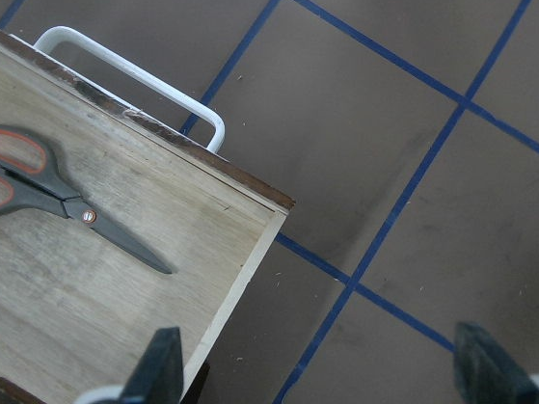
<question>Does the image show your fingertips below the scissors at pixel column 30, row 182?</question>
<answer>yes</answer>
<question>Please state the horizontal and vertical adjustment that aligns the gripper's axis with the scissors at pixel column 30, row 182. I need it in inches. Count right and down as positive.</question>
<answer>-8.6, -1.2</answer>
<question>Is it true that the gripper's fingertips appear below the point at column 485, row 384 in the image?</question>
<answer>no</answer>
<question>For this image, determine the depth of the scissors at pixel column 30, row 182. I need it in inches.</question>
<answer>14.3</answer>
